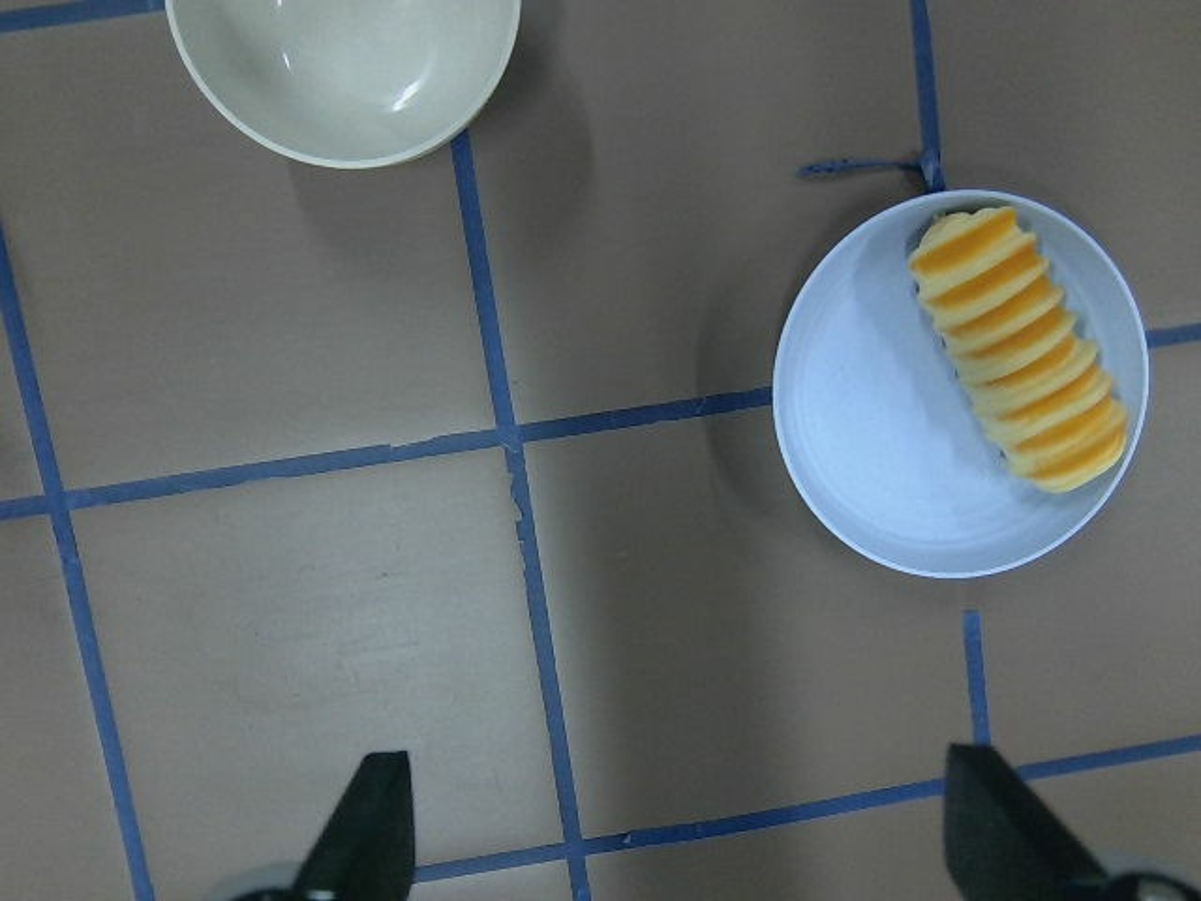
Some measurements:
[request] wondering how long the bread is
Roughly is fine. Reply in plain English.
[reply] Best guess, 15 cm.
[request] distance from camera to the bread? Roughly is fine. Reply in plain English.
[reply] Around 43 cm.
